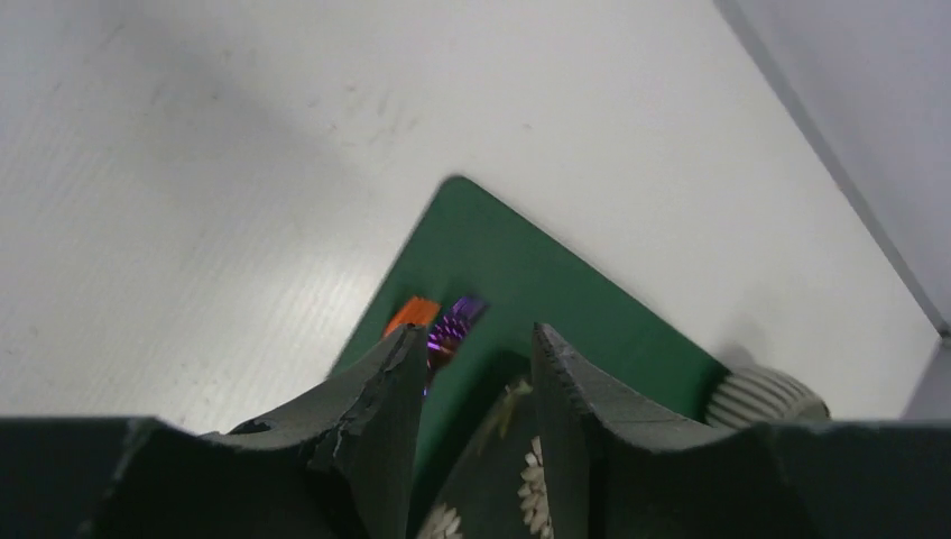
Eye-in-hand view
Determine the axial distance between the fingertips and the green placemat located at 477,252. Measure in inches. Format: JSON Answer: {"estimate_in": 4.9}
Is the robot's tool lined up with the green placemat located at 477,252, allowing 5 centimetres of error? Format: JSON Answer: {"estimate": false}
